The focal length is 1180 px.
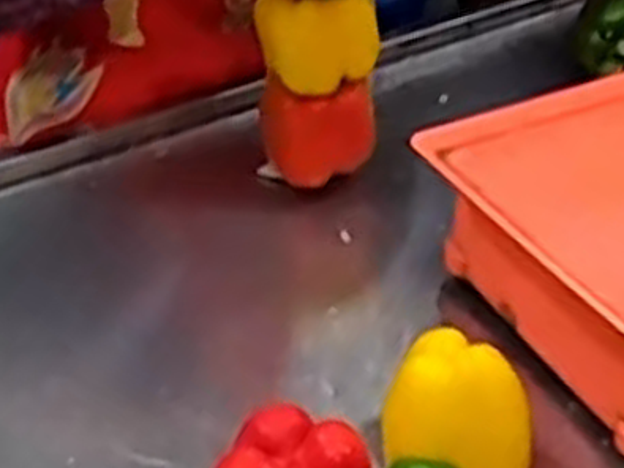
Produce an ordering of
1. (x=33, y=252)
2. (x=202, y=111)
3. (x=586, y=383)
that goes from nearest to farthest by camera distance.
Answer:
(x=586, y=383)
(x=33, y=252)
(x=202, y=111)

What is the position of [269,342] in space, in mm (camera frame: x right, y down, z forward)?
(-30, 76, 844)

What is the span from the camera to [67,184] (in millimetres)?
973

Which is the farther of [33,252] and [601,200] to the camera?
[33,252]

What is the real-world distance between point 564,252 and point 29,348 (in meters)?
0.39

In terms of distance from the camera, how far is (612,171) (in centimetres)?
75.6

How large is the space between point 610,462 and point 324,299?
24.6cm

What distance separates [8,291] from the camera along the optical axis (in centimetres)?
89.6

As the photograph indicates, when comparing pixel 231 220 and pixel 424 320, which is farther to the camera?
pixel 231 220

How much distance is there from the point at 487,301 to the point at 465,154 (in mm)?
115

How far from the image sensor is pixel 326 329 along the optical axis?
0.84 meters

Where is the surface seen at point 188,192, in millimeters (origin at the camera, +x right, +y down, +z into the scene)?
(-102, -35, 996)

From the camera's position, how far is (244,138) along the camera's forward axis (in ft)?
3.38

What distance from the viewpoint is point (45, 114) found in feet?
3.35

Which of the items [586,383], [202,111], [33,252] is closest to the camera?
[586,383]

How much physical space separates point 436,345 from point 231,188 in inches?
14.55

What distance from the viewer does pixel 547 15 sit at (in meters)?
1.18

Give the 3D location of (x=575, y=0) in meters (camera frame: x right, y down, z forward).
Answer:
(0.267, -0.237, 1.180)

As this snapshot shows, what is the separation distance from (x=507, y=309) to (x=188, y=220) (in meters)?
0.29

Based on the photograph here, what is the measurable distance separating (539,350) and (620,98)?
18.6 centimetres

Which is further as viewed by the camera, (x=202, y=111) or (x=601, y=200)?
(x=202, y=111)

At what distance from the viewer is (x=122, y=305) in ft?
2.97

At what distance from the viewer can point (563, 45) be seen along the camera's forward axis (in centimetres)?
117.1
